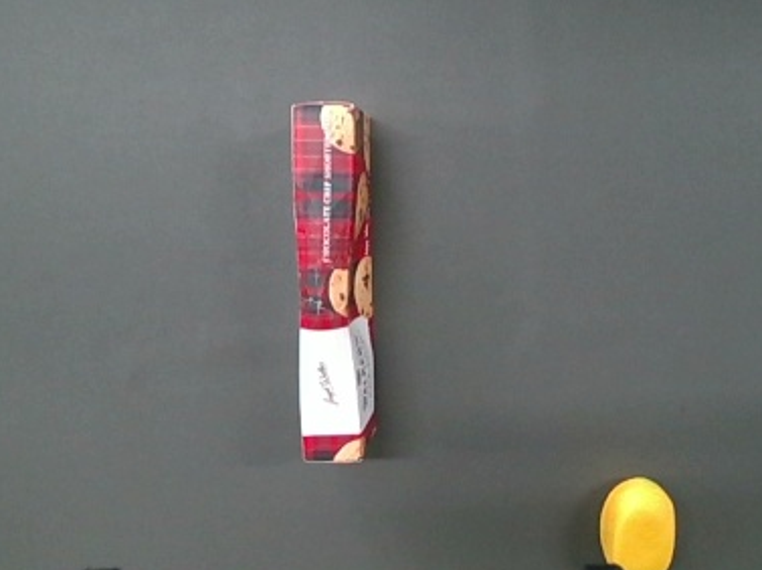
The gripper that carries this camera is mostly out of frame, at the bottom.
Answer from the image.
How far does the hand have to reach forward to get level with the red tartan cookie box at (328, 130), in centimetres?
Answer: 36.0 cm
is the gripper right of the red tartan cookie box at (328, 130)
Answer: Yes
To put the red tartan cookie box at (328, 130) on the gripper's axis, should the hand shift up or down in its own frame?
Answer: Up
